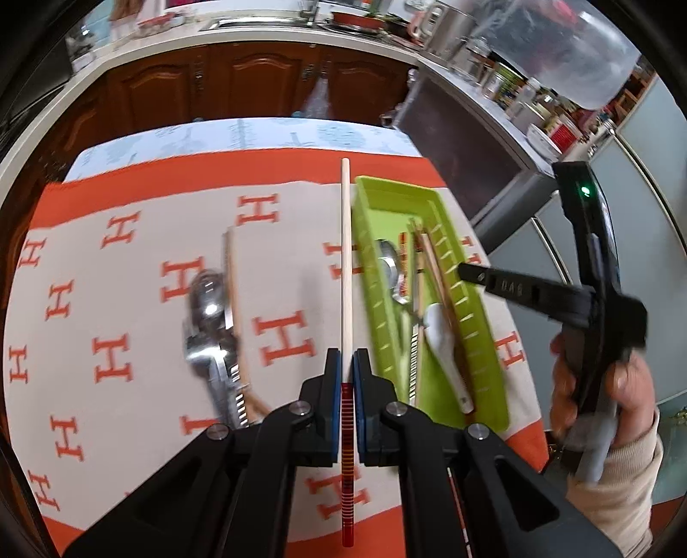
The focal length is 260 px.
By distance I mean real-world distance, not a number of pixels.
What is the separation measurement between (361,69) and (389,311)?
3.093 feet

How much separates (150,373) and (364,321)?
213 millimetres

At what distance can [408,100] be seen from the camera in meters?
0.807

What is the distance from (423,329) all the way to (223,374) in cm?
19.7

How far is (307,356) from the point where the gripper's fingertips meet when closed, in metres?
0.107

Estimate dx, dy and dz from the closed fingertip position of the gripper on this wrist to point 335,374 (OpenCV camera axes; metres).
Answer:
(-0.002, -0.003, -0.032)

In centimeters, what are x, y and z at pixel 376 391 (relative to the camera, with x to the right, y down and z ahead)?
(1.2, 3.5, 8.6)

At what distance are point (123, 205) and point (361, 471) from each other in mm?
402

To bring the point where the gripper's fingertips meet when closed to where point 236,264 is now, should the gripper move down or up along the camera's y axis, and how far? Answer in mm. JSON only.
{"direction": "up", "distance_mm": 61}

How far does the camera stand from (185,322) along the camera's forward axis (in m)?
0.210

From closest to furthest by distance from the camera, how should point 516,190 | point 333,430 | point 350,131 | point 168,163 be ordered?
point 333,430, point 168,163, point 350,131, point 516,190

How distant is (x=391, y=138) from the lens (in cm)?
45.6

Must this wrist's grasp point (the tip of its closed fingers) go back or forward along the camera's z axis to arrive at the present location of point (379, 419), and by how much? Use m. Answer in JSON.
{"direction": "back", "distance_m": 0.058}

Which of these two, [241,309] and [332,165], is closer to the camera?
[241,309]

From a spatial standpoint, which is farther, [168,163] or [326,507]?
[168,163]

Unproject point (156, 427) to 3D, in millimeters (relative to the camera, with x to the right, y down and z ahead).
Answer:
(-159, 117, 162)

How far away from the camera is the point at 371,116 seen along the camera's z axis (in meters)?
0.921

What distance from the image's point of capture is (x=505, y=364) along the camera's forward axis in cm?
28.1

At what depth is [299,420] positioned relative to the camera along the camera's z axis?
0.227ft

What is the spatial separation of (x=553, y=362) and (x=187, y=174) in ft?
2.766

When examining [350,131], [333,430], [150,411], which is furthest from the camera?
[350,131]

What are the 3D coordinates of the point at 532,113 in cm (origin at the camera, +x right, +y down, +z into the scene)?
(56.8, -52.7, 49.4)

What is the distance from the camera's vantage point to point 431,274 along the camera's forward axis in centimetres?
30.9

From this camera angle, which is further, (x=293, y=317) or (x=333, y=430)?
(x=293, y=317)

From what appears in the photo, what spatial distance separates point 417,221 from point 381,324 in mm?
178

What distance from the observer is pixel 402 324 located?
265 millimetres

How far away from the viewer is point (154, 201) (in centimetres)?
25.1
